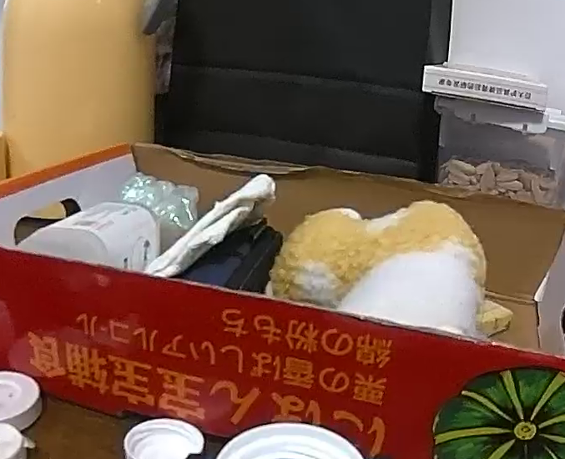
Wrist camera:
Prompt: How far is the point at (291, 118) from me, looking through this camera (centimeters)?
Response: The camera is 57.3 cm from the point at (291, 118).

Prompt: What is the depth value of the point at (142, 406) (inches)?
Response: About 9.5 in from the camera.

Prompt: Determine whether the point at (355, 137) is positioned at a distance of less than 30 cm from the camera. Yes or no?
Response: no

